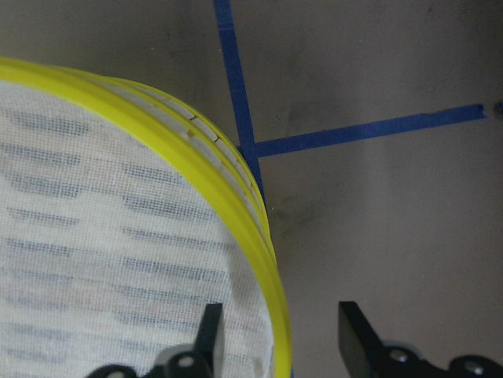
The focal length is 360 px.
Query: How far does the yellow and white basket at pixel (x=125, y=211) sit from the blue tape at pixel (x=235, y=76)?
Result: ~5 inches.
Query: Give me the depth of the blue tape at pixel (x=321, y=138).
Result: ~9 inches.
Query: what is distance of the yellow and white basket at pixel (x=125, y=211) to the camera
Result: ~6 inches.
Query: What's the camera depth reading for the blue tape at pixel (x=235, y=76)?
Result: ~9 inches.
